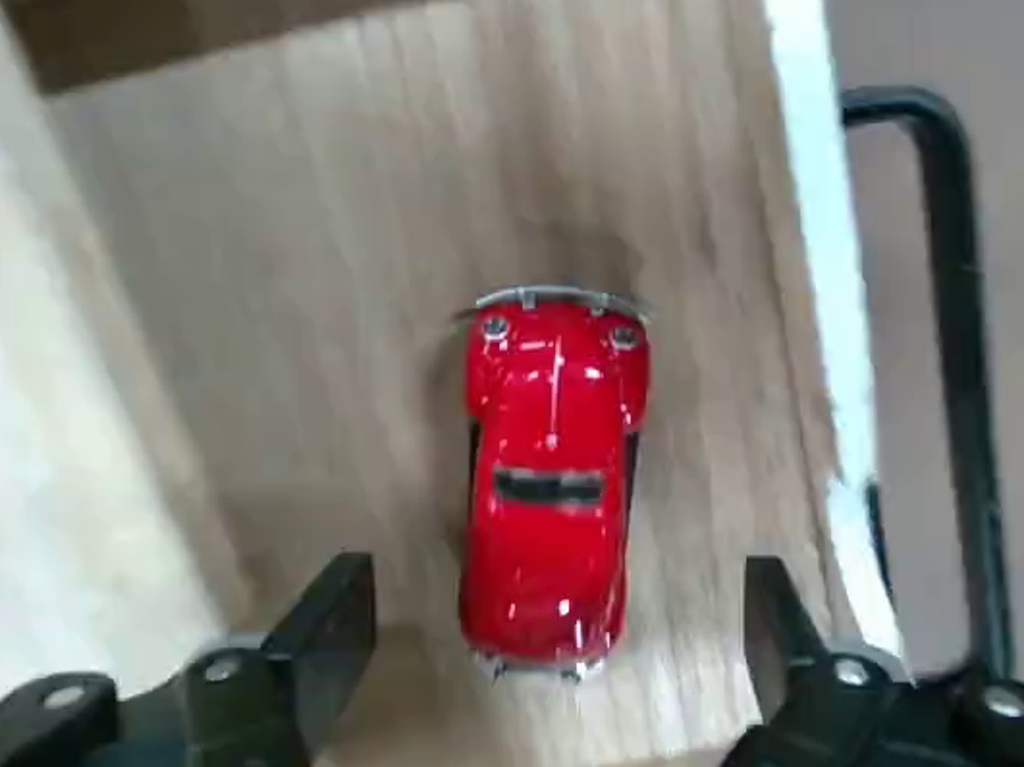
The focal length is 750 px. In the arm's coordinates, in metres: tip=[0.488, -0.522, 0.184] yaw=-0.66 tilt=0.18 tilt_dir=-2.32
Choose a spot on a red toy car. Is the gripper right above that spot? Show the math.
Red toy car: at (552, 498)
Where the gripper would land: (565, 560)
Gap right in the image ≈ -0.003 m
Gap up in the image ≈ 0.013 m
Image right, in the arm's axes = (cos(yaw), sin(yaw)) = (cos(-0.66), sin(-0.66)) = (0.790, -0.613)
Image up, in the arm's axes = (-sin(yaw), cos(yaw)) = (0.613, 0.790)
Move = gap right × image right + gap up × image up = -0.003 × (0.790, -0.613) + 0.013 × (0.613, 0.790) = (0.006, 0.012) m
New position = tip + move = (0.488, -0.522) + (0.006, 0.012) = (0.494, -0.510) m
Distance to move = √(0.006² + 0.012²) = 0.013 m
Lined up (within 0.02 m)? 0.013 < 0.02, so yes
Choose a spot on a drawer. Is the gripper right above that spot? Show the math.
Drawer: at (348, 303)
Where the gripper would land: (565, 560)
Gap right in the image ≈ -0.059 m
Gap up in the image ≈ 0.044 m
Image right, in the arm's axes = (cos(yaw), sin(yaw)) = (cos(-0.66), sin(-0.66)) = (0.790, -0.613)
Image up, in the arm's axes = (-sin(yaw), cos(yaw)) = (0.613, 0.790)
Move = gap right × image right + gap up × image up = -0.059 × (0.790, -0.613) + 0.044 × (0.613, 0.790) = (-0.020, 0.071) m
New position = tip + move = (0.488, -0.522) + (-0.020, 0.071) = (0.468, -0.451) m
Distance to move = √((-0.020)² + 0.071²) = 0.074 m
Lined up (within 0.02 m)? 0.074 ≥ 0.02, so no
